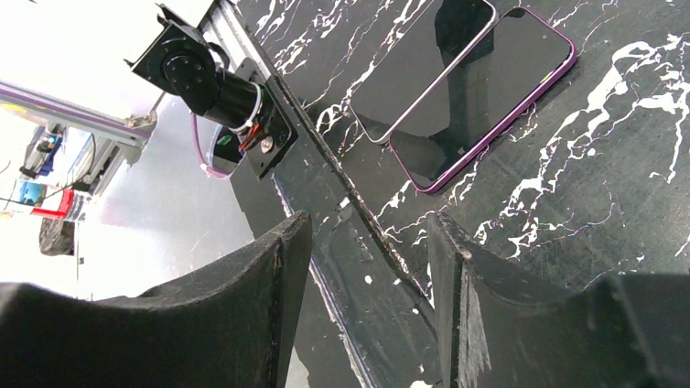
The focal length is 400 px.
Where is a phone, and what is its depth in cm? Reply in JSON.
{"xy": [521, 58], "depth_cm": 27.7}
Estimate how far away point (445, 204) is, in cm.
29.3
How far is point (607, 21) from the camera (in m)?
0.258
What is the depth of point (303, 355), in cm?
33.5
